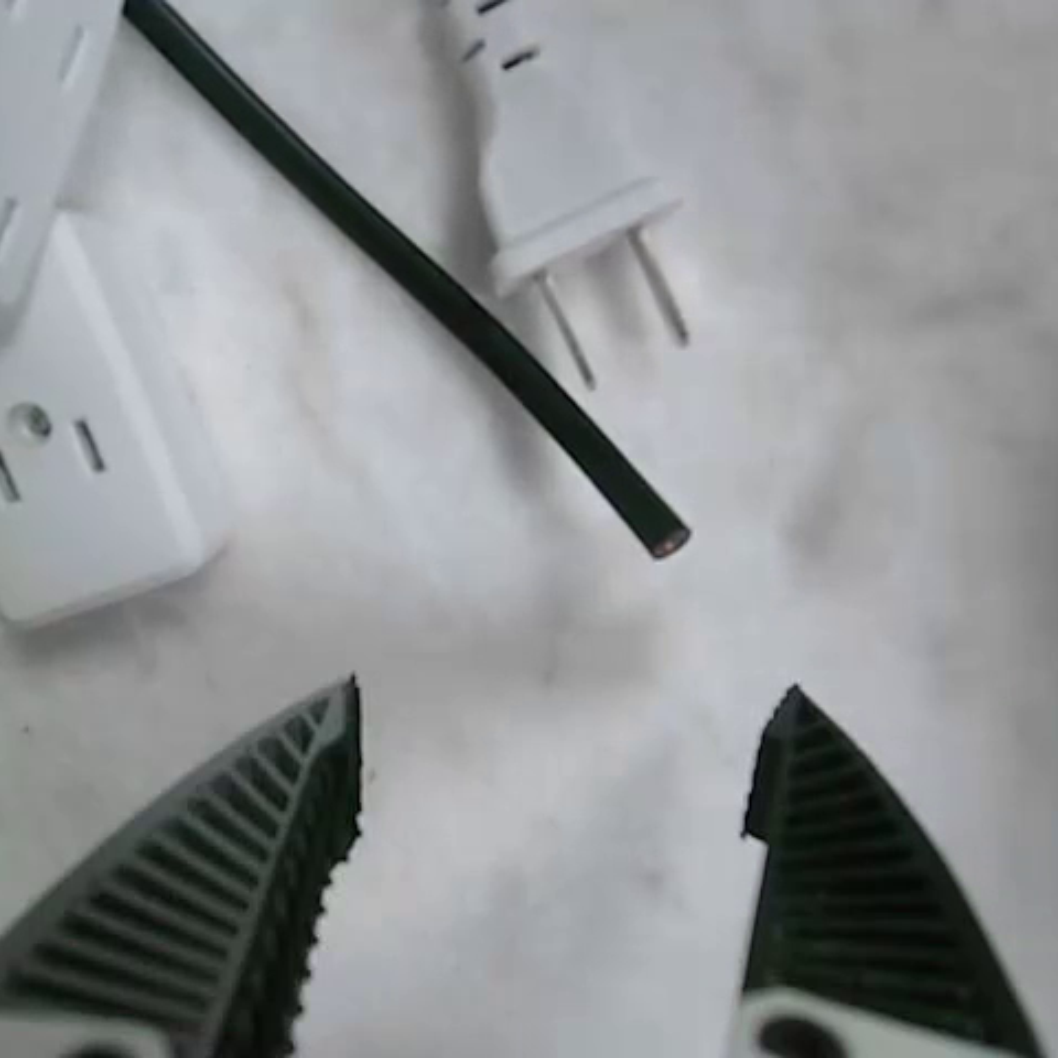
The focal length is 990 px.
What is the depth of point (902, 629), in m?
0.14
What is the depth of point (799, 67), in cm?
12.4
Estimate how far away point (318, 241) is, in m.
0.14
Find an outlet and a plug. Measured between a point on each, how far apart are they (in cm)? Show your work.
Outlet: pixel (60, 424), depth ≈ 12.4 cm
Plug: pixel (565, 192), depth ≈ 12.2 cm
Difference in the image plane ≈ 6.8 cm
Depth difference = 12.4 - 12.2 = 0.2 cm
Straight-line distance = √(difference in the image plane² + depth difference²) = √(6.8² + 0.2²) = 6.8 cm
